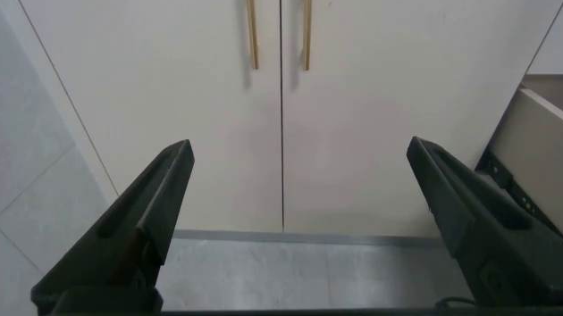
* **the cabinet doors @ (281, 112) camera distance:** 0.555 m
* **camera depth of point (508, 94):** 0.509 m
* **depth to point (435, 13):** 0.434 m
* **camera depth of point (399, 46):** 0.467 m
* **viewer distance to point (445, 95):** 0.517 m
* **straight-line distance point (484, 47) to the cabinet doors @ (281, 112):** 0.355 m
